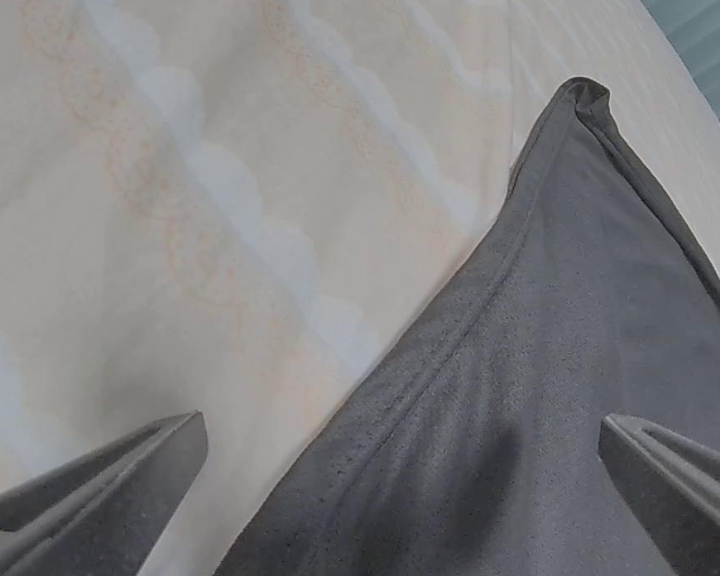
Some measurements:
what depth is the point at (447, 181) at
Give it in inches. ~6.6in
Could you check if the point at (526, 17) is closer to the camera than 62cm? Yep
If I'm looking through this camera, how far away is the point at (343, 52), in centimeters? ~15.6cm
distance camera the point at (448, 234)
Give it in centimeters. ~15.9cm
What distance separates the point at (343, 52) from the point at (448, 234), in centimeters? ~8.4cm
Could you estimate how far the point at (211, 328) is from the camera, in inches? ~4.2in
